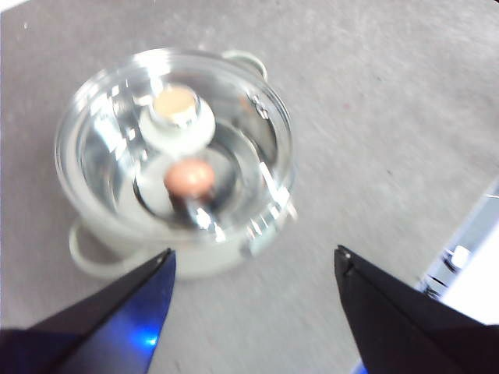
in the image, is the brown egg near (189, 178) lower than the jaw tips nope
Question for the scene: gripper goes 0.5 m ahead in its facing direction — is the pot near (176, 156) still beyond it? nope
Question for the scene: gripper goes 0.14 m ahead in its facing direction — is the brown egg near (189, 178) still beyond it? yep
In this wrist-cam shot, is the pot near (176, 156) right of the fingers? nope
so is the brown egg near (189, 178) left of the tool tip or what yep
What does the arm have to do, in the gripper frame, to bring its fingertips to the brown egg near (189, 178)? 0.058 m left, 0.030 m down, 0.180 m forward
